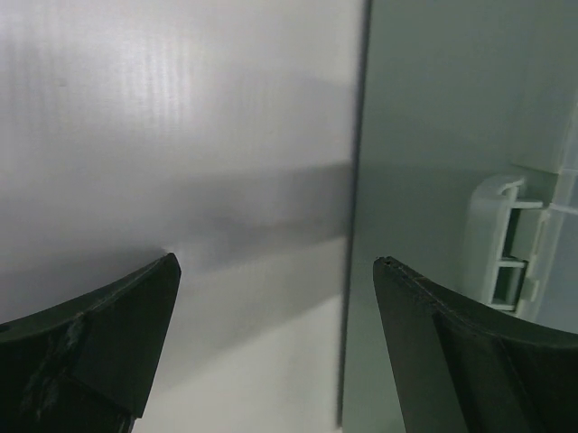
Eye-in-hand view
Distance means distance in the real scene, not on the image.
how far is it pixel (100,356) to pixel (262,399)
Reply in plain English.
Taking depth into account, pixel (100,356) and pixel (262,399) are 15.1 centimetres apart.
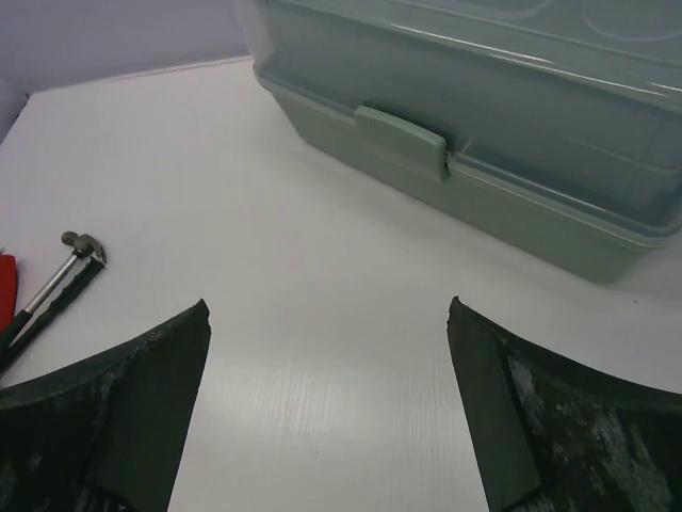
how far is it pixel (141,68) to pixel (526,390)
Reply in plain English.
Taking depth into account, pixel (141,68) and pixel (526,390) are 84.5 centimetres apart.
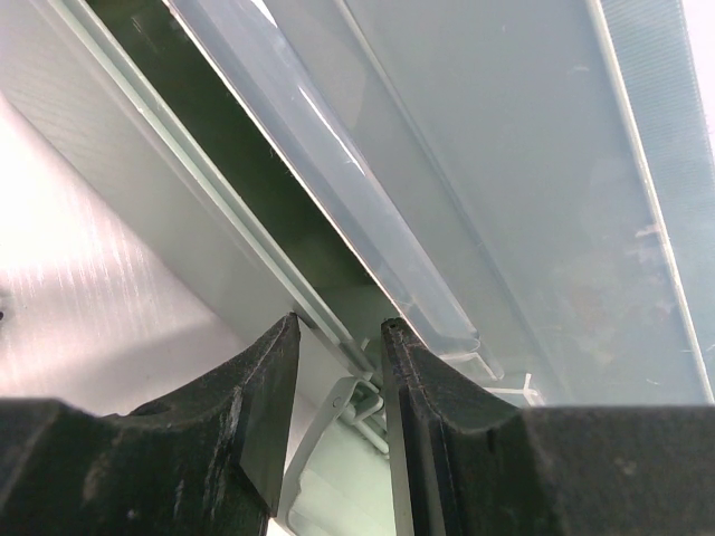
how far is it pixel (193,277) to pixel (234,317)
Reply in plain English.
Taking depth into account, pixel (193,277) and pixel (234,317) are 2.8 centimetres apart.
